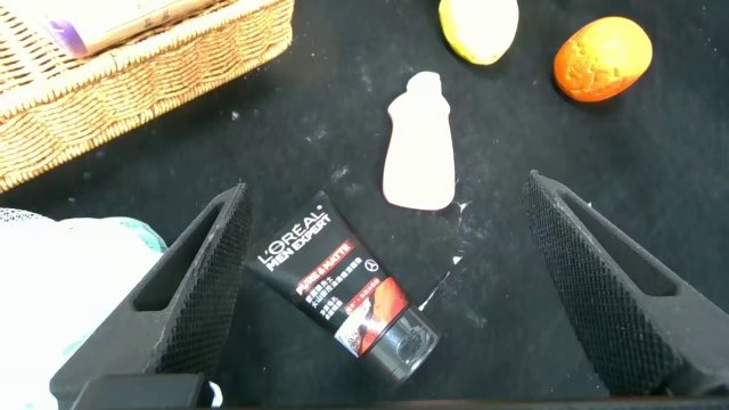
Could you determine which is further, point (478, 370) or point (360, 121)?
point (360, 121)

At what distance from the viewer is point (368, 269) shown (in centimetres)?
23.3

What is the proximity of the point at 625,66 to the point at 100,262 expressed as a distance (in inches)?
16.43

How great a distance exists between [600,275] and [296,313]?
0.19 meters

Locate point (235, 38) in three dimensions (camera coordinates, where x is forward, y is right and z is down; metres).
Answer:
(0.247, -0.083, -0.112)

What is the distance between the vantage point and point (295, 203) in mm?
265

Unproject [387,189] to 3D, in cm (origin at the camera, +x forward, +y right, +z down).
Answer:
(27.0, 2.2, -1.0)

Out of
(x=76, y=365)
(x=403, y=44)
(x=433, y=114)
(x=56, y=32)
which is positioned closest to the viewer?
(x=76, y=365)

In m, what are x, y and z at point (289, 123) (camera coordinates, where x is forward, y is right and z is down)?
(0.283, -0.052, -0.062)

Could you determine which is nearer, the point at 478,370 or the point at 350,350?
the point at 350,350

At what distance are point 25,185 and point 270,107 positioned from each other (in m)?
0.16

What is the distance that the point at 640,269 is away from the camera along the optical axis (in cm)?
8.4

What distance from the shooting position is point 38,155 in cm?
21.2

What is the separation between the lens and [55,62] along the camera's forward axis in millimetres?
242

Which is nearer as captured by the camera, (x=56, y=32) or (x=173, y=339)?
(x=173, y=339)

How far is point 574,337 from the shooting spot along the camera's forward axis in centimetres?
29.2

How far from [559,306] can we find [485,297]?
6.9 cm

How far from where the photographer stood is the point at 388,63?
32.6cm

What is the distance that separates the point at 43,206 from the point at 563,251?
276 mm

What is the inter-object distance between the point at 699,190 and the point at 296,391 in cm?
45.5

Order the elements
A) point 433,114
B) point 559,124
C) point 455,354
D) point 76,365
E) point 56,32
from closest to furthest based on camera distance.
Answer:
point 76,365
point 56,32
point 455,354
point 433,114
point 559,124

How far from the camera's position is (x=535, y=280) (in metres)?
0.30

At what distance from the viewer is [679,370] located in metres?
0.07
